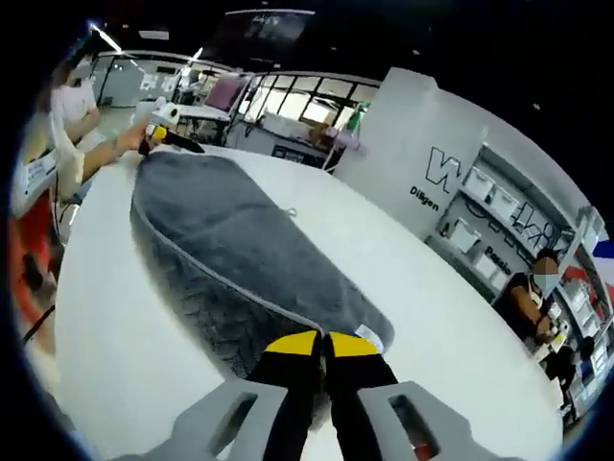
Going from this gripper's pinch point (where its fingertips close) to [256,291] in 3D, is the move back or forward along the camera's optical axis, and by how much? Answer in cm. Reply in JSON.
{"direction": "forward", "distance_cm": 11.0}

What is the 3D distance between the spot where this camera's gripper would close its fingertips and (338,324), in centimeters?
13.4

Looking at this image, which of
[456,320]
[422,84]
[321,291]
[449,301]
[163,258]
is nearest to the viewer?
[163,258]

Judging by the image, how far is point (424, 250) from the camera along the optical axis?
80.9 cm

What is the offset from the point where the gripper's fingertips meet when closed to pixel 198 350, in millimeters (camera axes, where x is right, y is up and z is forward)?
(-123, -47, 18)

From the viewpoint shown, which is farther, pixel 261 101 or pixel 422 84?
pixel 261 101

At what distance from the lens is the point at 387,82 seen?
222.6cm

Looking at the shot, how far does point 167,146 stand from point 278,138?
1.91m

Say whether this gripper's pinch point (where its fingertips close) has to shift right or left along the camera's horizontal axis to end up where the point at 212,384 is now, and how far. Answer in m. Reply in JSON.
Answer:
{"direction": "left", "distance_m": 0.102}

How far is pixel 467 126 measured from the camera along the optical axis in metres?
1.80

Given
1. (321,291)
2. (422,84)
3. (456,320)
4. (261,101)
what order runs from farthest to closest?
(261,101) > (422,84) > (456,320) > (321,291)

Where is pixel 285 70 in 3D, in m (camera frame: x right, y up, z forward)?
(-0.918, 4.795, 4.185)

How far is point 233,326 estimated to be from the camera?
0.19 m

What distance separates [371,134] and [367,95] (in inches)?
56.73

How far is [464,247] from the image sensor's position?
1.74 meters

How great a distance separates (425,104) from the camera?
6.727ft

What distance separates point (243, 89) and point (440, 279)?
1.12 meters

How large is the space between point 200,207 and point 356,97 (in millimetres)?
4227

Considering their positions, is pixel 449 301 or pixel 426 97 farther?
pixel 426 97

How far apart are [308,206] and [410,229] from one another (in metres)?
2.31

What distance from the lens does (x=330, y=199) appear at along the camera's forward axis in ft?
2.47

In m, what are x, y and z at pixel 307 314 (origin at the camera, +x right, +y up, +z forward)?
(-0.013, -0.091, 0.241)

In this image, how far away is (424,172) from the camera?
2.31 metres

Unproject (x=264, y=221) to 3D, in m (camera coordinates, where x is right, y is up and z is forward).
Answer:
(-0.102, 0.037, 0.379)

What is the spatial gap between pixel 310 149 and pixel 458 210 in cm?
211.1

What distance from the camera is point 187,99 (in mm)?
2774
